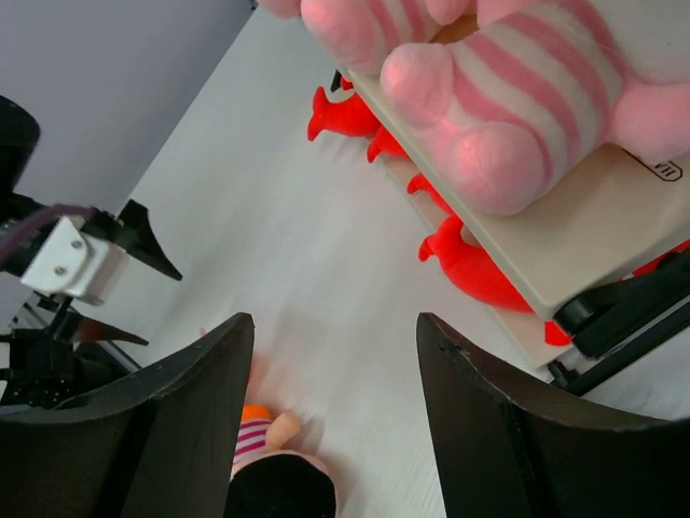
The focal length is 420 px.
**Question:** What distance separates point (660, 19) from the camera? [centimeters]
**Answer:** 16.2 cm

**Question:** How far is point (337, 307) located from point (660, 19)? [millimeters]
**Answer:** 395 mm

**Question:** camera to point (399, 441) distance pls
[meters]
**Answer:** 0.419 m

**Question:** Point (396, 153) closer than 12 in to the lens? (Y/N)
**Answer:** N

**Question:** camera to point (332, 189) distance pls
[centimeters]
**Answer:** 57.8 cm

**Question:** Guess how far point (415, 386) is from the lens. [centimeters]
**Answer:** 43.3 cm

